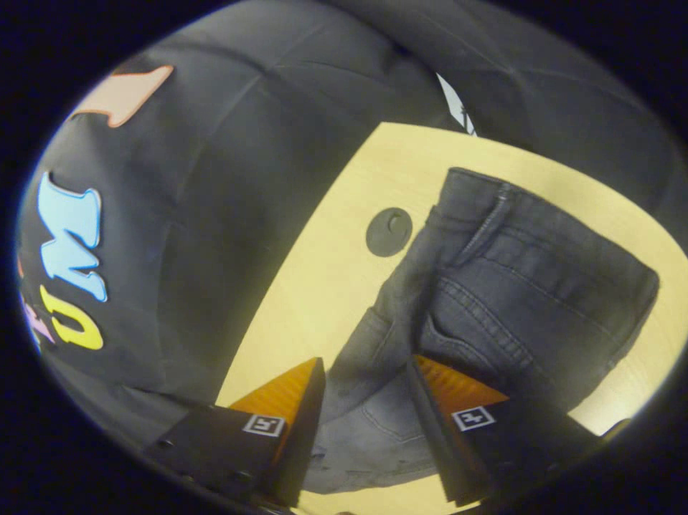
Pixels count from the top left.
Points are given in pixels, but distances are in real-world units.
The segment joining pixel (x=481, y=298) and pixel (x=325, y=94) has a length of forty-three centimetres.
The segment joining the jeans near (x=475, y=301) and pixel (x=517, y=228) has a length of seven centimetres.
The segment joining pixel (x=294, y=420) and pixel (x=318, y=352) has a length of nineteen centimetres.
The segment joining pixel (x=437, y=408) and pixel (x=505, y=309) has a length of nine centimetres.
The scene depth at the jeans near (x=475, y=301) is fourteen centimetres.
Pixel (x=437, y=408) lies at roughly seven centimetres from the camera.
